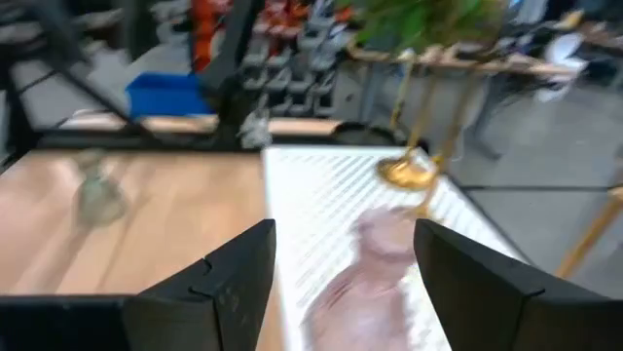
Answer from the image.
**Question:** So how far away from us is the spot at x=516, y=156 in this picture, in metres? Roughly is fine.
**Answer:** 2.80m

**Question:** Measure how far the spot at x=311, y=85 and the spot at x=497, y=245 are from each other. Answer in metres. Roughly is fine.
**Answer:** 2.07m

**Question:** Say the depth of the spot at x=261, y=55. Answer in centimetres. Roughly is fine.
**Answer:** 208cm

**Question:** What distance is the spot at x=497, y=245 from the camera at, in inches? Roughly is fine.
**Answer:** 12in

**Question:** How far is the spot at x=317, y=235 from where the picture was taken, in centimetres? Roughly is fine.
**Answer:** 28cm

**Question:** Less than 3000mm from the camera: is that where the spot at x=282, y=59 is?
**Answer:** Yes

